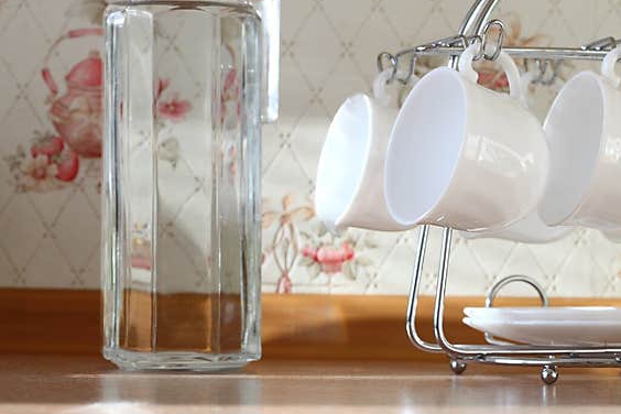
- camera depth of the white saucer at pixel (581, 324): 1.127 metres
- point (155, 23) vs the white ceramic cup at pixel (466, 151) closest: The white ceramic cup at pixel (466, 151)
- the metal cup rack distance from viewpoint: 1.188 metres
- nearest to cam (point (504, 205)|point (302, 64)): Point (504, 205)
